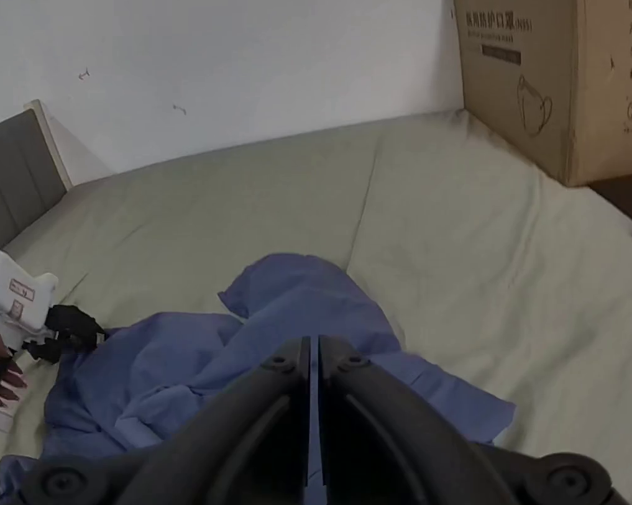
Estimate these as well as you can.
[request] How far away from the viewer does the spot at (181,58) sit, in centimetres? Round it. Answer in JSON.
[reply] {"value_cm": 94}
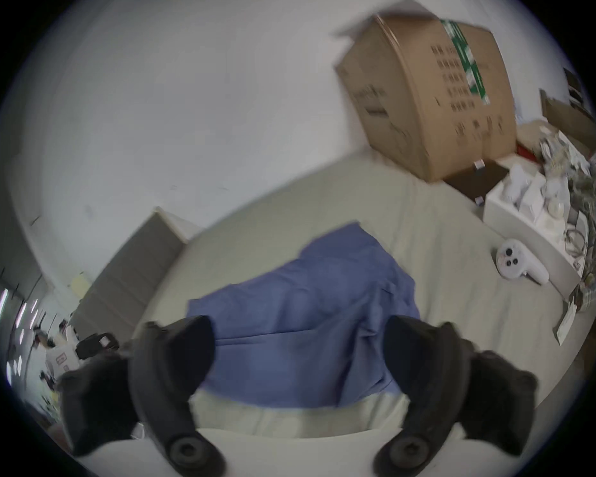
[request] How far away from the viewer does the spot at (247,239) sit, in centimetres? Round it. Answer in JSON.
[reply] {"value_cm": 73}
